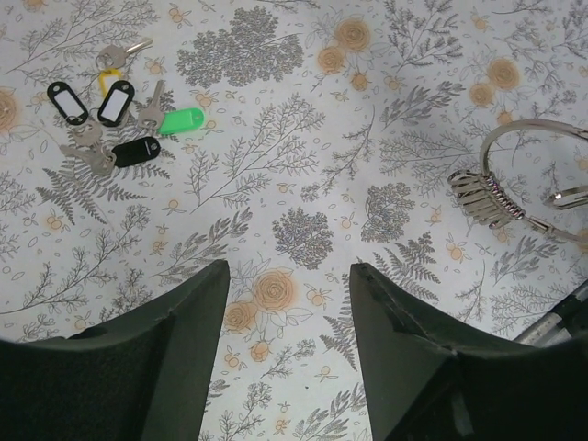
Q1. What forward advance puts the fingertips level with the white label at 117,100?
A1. ~228 millimeters

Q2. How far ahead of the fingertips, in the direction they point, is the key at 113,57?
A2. ~270 millimeters

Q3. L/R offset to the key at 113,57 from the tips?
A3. 176 millimeters to the left

